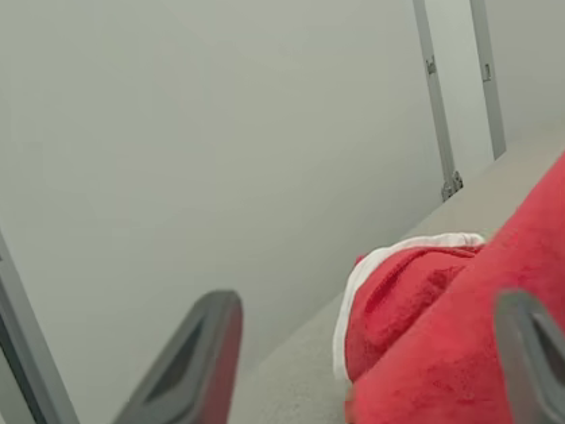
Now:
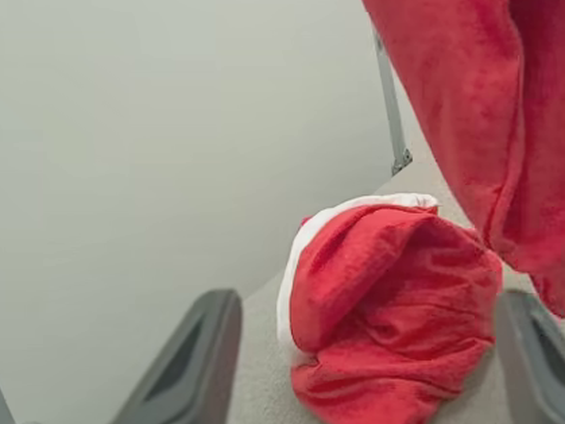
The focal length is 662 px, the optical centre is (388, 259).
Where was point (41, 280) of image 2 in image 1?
[111, 305]
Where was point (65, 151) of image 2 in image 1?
[134, 184]
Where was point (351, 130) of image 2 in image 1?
[401, 154]
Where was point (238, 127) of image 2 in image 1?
[292, 156]
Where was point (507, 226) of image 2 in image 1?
moved
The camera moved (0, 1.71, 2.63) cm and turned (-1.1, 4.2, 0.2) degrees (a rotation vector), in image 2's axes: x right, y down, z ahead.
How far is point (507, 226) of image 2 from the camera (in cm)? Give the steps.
Same point in image 1: it moved, so can't triangulate
Depth by eye ≈ 22.3 cm
